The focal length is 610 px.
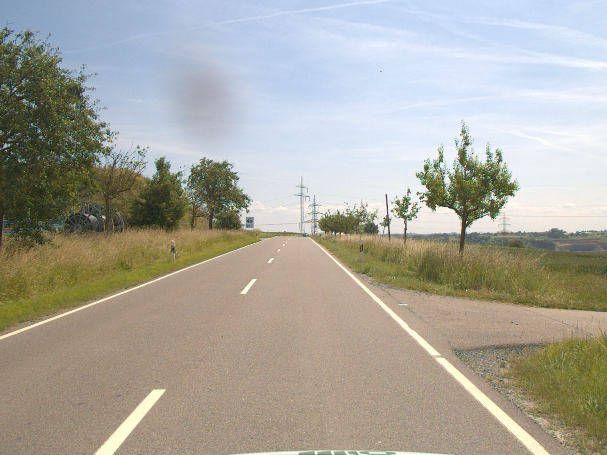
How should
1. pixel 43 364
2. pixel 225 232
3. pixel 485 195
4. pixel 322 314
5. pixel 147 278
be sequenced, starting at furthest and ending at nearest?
pixel 225 232, pixel 485 195, pixel 147 278, pixel 322 314, pixel 43 364

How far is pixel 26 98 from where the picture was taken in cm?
1776

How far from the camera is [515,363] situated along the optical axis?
289 inches

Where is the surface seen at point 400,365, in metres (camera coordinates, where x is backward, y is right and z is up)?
(-6.94, 1.10, -1.50)

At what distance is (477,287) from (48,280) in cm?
1111

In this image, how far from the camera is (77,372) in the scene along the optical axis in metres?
6.66

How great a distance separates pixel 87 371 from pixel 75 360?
2.46 ft

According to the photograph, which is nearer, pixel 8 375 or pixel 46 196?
pixel 8 375

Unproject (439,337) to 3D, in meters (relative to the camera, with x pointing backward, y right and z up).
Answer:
(-8.67, 1.93, -1.49)

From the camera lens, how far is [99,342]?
8326 millimetres

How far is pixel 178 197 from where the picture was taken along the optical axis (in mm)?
39224

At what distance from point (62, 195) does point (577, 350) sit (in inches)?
626

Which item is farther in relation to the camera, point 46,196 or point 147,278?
point 147,278

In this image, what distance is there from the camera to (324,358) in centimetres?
728

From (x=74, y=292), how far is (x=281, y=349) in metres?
8.06

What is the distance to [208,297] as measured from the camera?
44.5 ft

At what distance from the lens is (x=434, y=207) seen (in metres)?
21.7

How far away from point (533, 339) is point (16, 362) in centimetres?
698

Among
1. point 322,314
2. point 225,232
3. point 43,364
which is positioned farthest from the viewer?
point 225,232

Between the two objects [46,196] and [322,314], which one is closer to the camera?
[322,314]

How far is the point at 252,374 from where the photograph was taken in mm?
6435

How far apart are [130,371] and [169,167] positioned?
1353 inches

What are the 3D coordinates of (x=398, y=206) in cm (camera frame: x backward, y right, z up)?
(-3167, 491, 106)
